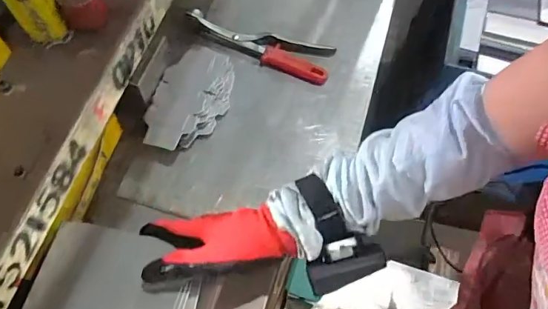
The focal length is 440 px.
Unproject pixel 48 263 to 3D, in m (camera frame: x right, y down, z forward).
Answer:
(-0.236, 0.114, 0.475)

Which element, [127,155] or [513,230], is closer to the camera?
[127,155]

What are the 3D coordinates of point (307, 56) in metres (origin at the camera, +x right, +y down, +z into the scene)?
(0.047, -0.136, 0.605)

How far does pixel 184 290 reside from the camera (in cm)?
41.2

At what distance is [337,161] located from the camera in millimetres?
402

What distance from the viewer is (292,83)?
603 mm

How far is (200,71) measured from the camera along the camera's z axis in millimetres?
557

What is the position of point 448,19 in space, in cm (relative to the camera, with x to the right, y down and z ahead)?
(66.8, -51.6, 164.9)

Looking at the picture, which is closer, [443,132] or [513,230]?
[443,132]

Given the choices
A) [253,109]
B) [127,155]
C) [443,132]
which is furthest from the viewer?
[253,109]

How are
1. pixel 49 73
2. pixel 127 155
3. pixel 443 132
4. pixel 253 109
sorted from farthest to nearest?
pixel 253 109, pixel 127 155, pixel 49 73, pixel 443 132

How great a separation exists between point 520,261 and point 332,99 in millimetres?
290

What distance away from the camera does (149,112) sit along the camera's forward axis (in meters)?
0.535

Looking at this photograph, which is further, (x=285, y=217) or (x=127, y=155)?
(x=127, y=155)

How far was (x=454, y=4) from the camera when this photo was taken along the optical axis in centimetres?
159.0

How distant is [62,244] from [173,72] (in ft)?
0.767

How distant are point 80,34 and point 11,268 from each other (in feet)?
0.776

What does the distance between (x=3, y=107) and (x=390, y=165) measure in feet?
1.204

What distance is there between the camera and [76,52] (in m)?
0.459

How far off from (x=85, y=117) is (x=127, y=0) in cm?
14.2

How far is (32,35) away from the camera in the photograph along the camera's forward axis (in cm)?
44.5

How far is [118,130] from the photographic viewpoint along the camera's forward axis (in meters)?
0.521

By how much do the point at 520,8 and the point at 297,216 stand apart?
4.933 ft
